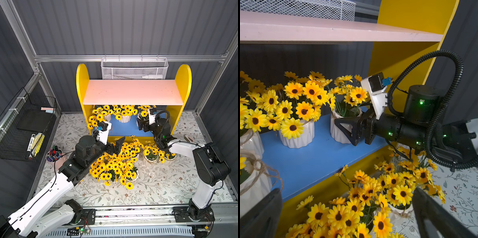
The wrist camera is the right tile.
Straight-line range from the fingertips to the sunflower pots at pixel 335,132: 10.9 in.
